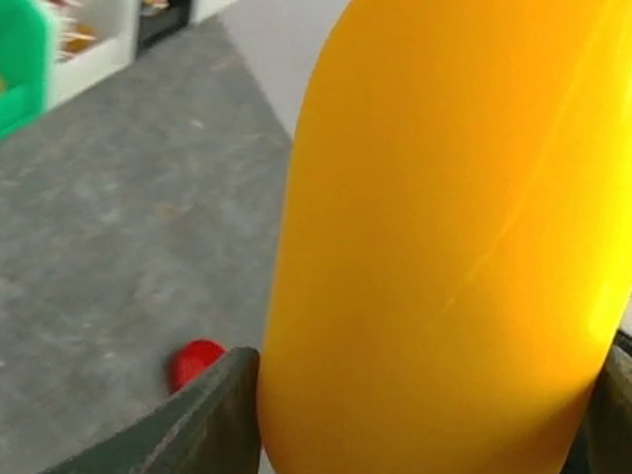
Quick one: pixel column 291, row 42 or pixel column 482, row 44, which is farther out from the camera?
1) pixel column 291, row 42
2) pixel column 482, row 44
1
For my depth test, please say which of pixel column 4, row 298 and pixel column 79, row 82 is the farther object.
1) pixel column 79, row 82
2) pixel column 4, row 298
1
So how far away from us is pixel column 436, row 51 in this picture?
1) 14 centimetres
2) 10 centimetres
2
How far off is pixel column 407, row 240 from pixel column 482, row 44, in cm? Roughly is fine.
3 centimetres
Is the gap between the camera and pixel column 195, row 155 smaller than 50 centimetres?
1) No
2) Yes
1
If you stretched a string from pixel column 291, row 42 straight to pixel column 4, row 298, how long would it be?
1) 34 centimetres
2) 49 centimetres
2
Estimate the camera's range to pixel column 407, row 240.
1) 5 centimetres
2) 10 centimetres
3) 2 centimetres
2
